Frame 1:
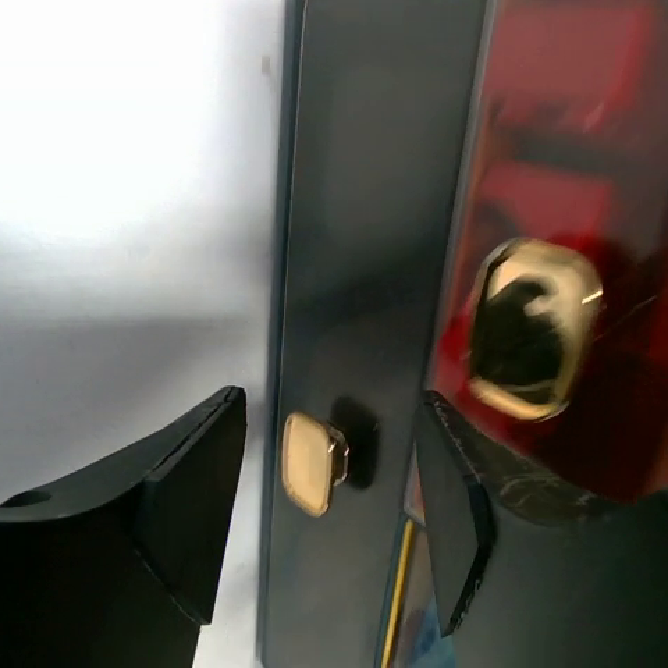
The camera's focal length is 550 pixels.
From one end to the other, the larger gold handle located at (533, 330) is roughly 0.044 meters.
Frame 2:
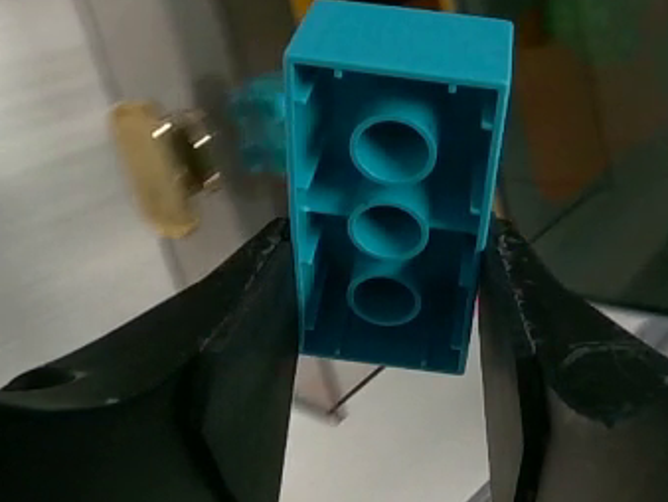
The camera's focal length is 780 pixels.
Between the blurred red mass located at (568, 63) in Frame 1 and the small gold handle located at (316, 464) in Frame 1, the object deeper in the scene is the small gold handle.
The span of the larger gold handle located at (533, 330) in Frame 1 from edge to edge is 0.030 meters.
